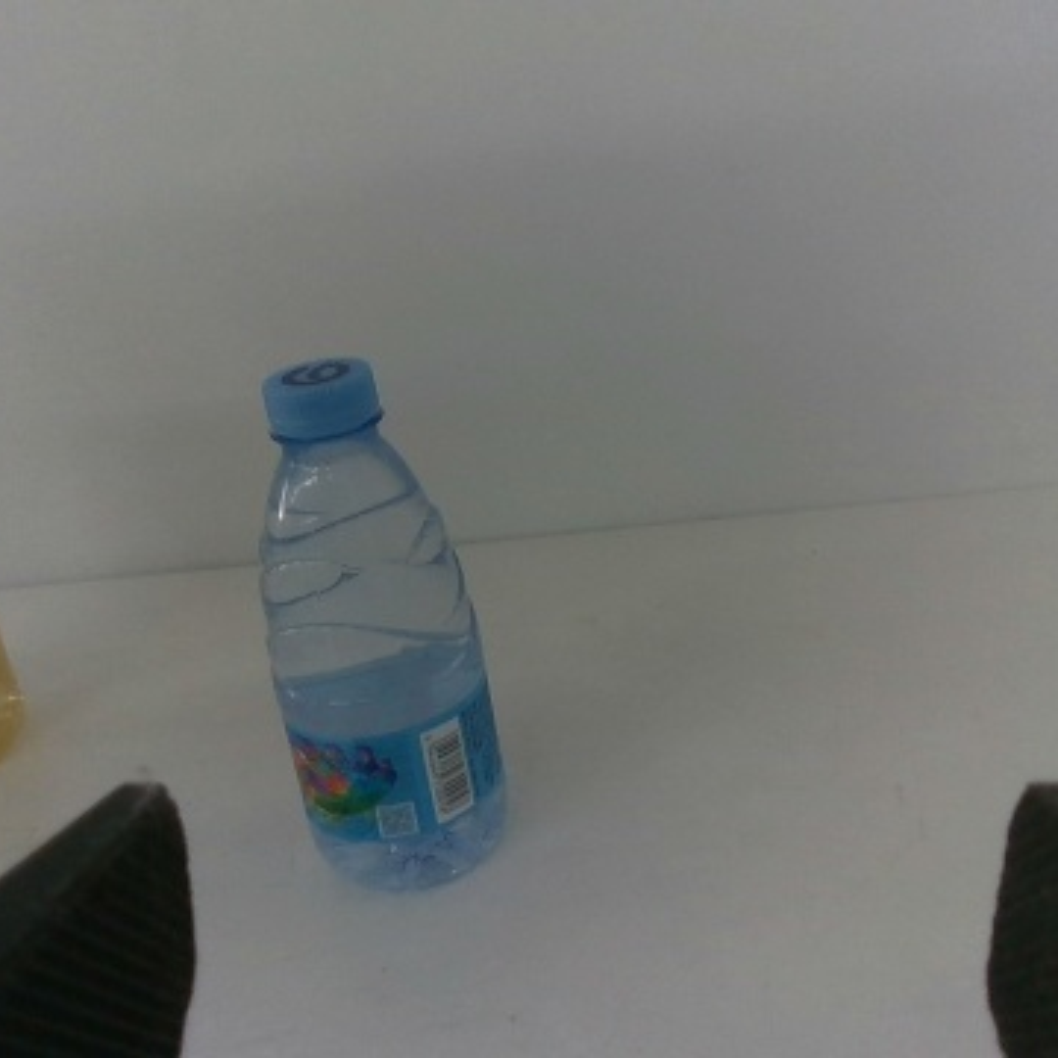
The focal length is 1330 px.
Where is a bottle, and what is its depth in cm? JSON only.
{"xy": [377, 648], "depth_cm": 38.3}
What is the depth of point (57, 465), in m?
0.673
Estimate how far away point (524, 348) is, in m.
0.620
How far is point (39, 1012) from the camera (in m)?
0.087
